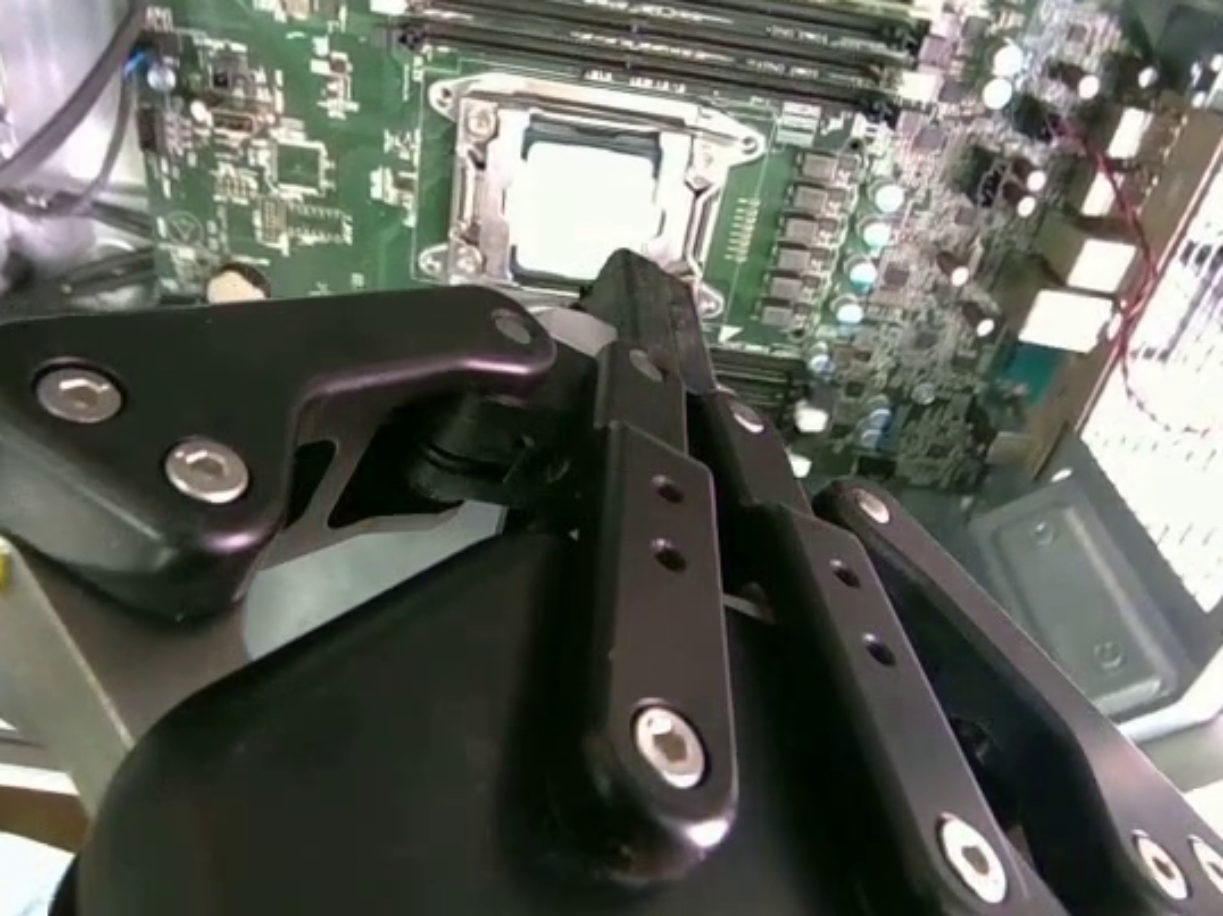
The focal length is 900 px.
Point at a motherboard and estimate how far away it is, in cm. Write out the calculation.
Pixel: (789, 62)
Opposite edges: (148, 156), (1140, 156)
Apparent span = 1140 - 148 = 992 px
Actual span ~ 30.4 cm
Depth = focal length * actual span / apparent span = 900 * 30.4 / 992 = 27.6 cm
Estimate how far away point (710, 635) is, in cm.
7.6
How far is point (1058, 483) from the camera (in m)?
0.28
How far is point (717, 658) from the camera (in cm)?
7.5
